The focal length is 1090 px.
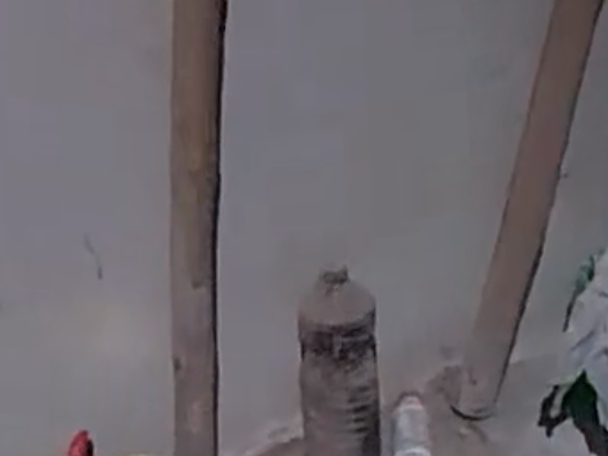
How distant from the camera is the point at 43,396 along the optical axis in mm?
1318

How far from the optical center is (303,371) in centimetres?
139.6

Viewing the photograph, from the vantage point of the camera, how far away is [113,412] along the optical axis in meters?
1.35

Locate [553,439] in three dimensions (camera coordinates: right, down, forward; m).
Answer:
(0.343, 0.291, 1.483)

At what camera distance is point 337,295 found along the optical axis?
1308 mm

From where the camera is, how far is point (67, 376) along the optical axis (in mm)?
1305

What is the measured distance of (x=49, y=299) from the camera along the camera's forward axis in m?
1.23

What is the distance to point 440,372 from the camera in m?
1.60

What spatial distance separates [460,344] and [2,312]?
2.197 feet

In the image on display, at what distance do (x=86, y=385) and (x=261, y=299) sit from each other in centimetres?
23.6

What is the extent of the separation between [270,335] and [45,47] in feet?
1.52

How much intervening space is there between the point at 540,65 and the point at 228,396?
1.950 ft

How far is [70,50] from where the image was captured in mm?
1139

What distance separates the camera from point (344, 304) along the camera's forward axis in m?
1.31

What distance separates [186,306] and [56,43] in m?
0.39

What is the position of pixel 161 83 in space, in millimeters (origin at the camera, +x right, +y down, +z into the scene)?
(-145, -148, 1125)

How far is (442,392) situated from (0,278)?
69.6 cm

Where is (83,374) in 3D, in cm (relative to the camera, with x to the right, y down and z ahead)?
(-25.9, 17.2, 130.7)
